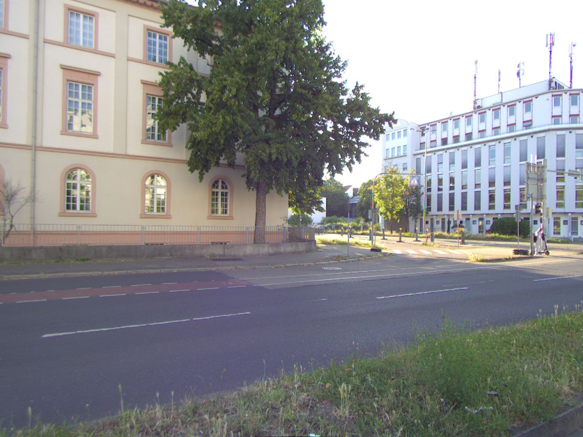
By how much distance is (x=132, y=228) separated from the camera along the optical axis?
18.9 metres

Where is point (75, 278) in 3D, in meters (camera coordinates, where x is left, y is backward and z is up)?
(6.13, -10.36, -1.63)

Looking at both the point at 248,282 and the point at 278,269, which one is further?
the point at 278,269

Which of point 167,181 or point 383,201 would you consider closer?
point 167,181

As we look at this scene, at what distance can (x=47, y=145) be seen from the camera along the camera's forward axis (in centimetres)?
1717

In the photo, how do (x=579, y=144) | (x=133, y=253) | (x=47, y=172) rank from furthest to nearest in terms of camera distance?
1. (x=579, y=144)
2. (x=47, y=172)
3. (x=133, y=253)

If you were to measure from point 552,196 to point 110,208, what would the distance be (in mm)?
58394

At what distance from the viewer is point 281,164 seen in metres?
16.7

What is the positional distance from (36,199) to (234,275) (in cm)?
1188

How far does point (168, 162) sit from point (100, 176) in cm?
337

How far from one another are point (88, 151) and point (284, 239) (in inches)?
428

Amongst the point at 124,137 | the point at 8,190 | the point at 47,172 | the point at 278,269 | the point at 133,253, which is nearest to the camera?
the point at 278,269

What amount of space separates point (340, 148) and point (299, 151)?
2.16 meters

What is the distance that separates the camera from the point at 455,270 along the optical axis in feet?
40.0

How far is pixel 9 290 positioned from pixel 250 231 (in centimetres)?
1418

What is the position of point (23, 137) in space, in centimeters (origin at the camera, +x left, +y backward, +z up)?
(1231, -1687, 356)

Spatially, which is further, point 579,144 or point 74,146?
point 579,144

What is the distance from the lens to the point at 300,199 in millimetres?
39574

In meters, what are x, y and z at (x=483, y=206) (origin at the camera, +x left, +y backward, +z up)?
(-32.47, -59.87, 2.00)

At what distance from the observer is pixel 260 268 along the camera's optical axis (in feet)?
43.2

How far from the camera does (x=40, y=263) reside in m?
12.7

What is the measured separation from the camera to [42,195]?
17.1 metres

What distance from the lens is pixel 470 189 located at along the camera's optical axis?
61.8 metres
